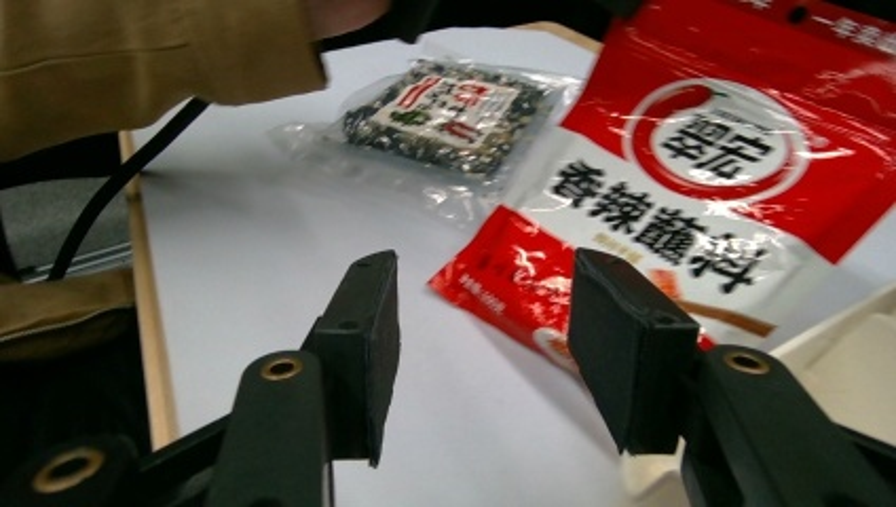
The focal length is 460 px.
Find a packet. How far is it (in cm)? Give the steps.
Position in the image: (711, 172)
Opposite edges: (579, 97), (825, 274)
Size in the image = sqrt((825 - 579)**2 + (274 - 97)**2) = 303 px
True size ~ 15.1 cm
Distance from the camera = focal length * true size / size in the image = 460 * 15.1 / 303 = 22.9 cm
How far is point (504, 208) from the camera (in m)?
0.278
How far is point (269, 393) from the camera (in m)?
0.063
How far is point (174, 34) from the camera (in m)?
0.266
